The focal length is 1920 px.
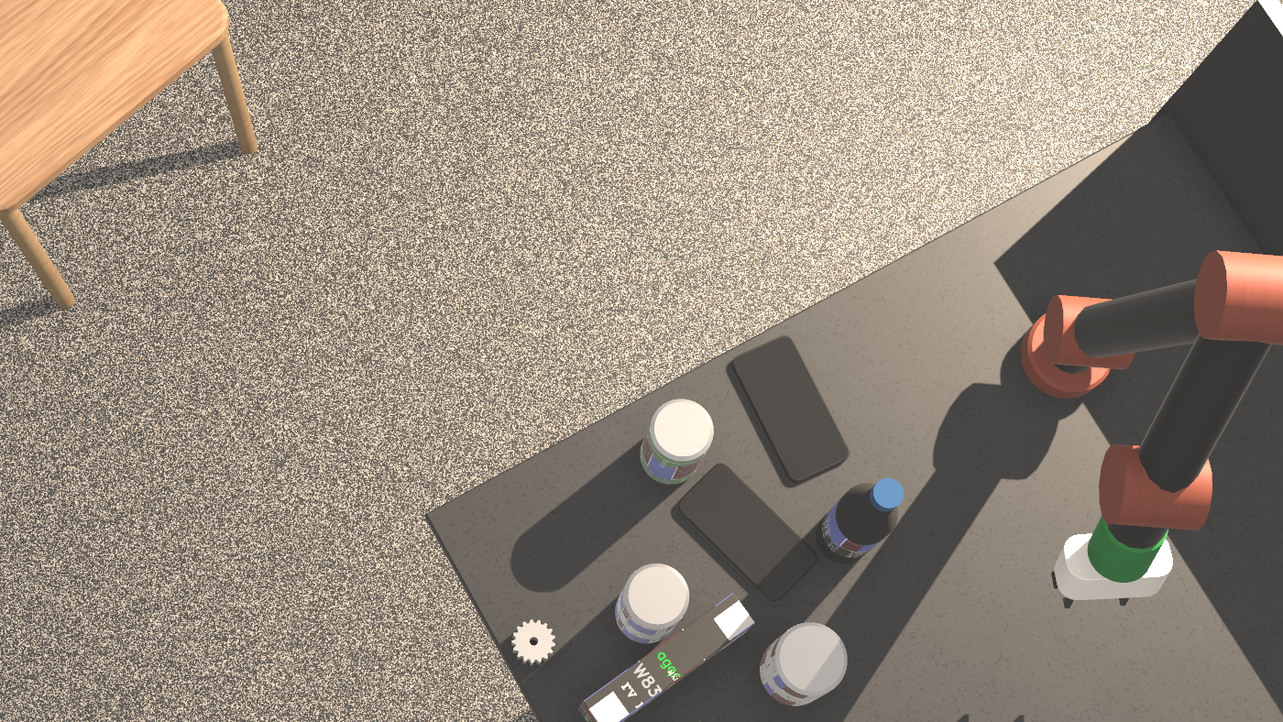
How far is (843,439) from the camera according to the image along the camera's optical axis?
210.4cm

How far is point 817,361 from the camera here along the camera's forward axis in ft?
7.001

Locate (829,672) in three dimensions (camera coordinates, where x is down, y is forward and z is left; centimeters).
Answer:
(31.3, 193.0, -18.9)

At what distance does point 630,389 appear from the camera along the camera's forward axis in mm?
3055

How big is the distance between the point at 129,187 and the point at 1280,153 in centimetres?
180.3

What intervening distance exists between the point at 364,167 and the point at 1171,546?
1529 millimetres

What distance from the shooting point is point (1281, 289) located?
1578mm

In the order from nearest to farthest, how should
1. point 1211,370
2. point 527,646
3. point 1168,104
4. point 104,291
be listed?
point 1211,370
point 527,646
point 1168,104
point 104,291

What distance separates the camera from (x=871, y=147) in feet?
10.518

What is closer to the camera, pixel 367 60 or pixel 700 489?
pixel 700 489

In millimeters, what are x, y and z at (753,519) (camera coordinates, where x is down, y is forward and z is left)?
(171, 2070, -121)

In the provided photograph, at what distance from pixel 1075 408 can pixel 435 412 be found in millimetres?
1187

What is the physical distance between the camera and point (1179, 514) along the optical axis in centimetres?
173.9

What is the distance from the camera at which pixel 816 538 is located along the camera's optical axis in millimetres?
2073

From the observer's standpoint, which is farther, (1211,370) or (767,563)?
(767,563)

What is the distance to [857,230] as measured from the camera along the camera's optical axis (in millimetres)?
3164

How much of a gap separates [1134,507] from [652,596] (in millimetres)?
485

